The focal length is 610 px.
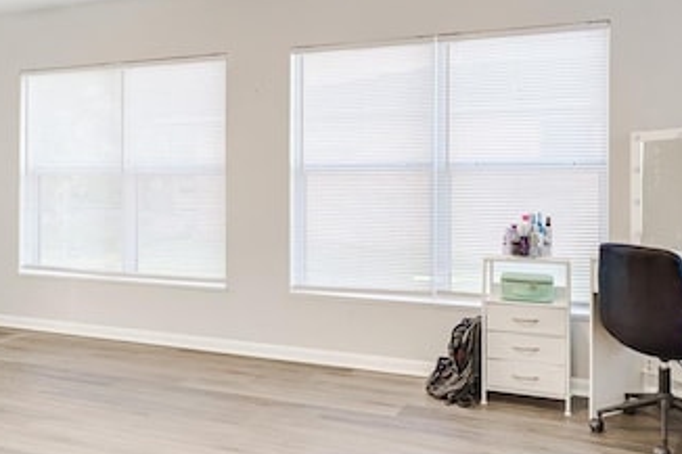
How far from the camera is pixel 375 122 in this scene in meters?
4.12

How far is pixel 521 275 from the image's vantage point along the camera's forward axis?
3598mm

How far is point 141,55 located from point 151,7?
0.38 meters

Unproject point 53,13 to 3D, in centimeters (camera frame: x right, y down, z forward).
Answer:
(-240, -179, 487)

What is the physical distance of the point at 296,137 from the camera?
429 centimetres

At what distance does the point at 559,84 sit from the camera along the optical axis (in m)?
3.75

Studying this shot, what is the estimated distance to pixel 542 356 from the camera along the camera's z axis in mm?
3512

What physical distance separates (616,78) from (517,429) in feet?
6.69

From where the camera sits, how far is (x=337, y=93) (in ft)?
13.7

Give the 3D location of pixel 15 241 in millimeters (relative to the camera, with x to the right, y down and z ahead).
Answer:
(-2795, 119, 5116)

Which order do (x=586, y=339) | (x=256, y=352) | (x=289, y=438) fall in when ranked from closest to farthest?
(x=289, y=438)
(x=586, y=339)
(x=256, y=352)

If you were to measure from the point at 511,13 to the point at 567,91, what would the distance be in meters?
0.58

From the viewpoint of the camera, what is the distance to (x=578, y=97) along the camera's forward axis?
147 inches

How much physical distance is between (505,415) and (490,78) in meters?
1.99

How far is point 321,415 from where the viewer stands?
131 inches

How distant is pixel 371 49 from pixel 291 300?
1811 millimetres

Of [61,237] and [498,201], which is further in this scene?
[61,237]

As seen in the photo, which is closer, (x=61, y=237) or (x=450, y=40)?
(x=450, y=40)

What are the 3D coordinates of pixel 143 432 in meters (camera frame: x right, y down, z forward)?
(-0.98, 1.00, 3.03)

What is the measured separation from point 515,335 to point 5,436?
2.70 metres

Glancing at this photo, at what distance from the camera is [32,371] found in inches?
156

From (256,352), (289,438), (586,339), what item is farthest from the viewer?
(256,352)

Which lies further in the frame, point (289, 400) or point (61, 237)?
point (61, 237)
